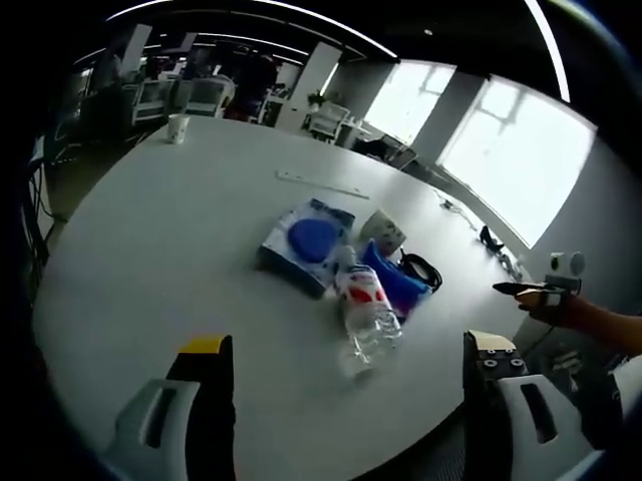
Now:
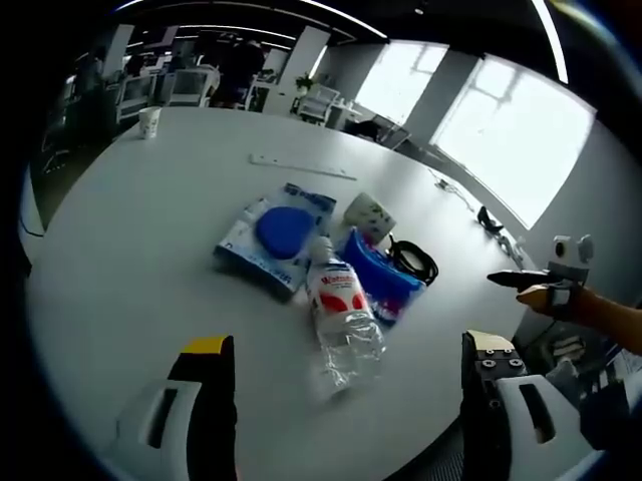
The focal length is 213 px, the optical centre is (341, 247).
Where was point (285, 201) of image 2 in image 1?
[311, 215]
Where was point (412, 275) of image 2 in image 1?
[420, 280]
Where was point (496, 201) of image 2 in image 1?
[498, 221]
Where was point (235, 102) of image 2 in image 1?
[249, 115]
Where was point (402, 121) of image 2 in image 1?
[410, 142]
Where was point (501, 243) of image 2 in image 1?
[501, 260]
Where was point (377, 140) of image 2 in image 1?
[385, 160]
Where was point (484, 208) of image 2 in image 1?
[486, 228]
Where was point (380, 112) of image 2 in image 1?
[388, 132]
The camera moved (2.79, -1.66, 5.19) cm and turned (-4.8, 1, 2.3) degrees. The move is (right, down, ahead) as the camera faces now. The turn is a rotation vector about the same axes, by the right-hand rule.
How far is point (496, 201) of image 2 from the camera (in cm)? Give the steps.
Match in image 1: (498, 221)
Lens distortion: too large to triangulate
Depth ≈ 194.4 cm
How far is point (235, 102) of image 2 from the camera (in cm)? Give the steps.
Match in image 1: (249, 115)
Lens distortion: too large to triangulate
Depth ≈ 182.7 cm
